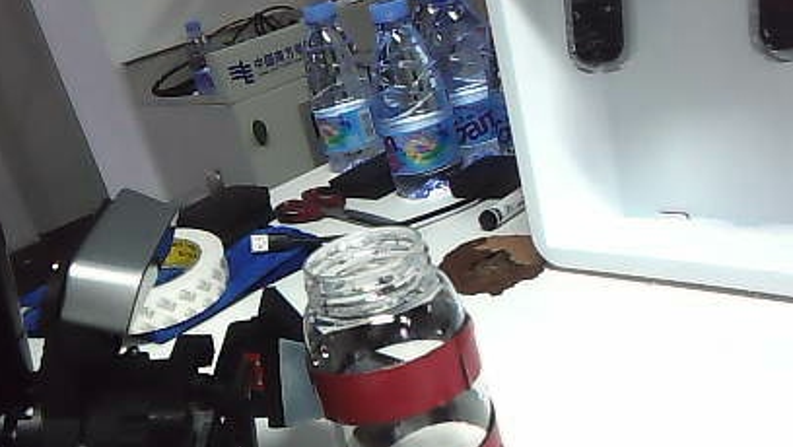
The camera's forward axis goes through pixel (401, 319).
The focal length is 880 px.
Provide the 3D position vector of the tape roll in the camera's frame, axes x right, y forward, z up, in cm. -> (-14.7, 64.4, 4.7)
Where in 3D space is the bottle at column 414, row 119, relative to the camera? Use the camera axes x right, y forward, z up and give the answer in cm. -> (1.1, 74.1, 16.9)
